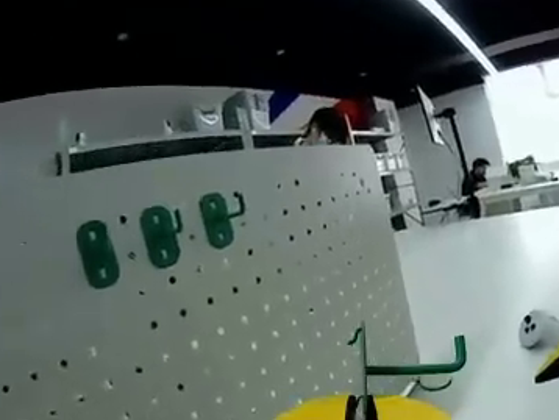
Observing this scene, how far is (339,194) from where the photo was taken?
384mm

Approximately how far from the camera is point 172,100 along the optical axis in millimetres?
2900

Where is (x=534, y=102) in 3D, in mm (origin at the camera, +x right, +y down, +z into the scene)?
(4066, -1949, 4066)

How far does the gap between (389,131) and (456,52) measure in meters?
1.722

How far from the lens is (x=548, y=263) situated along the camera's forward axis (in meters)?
0.686

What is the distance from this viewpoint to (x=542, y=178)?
9.182ft

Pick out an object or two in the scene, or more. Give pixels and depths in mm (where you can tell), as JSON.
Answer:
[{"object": "green hook", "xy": [417, 369]}, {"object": "white pegboard", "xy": [133, 358], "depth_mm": 202}]

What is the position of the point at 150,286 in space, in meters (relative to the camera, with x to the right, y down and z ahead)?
(-0.096, 0.052, 0.224)

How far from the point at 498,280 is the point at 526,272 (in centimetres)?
8.7

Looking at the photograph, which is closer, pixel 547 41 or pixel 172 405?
pixel 172 405

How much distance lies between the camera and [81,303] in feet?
0.615

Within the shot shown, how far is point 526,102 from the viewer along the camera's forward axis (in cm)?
415.2

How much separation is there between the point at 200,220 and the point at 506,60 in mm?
5977

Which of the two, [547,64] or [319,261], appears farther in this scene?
[547,64]

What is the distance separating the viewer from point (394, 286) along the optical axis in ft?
1.417

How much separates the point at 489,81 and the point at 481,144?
1168 millimetres

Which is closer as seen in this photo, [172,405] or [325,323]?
[172,405]

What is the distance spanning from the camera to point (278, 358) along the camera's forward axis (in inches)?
11.16
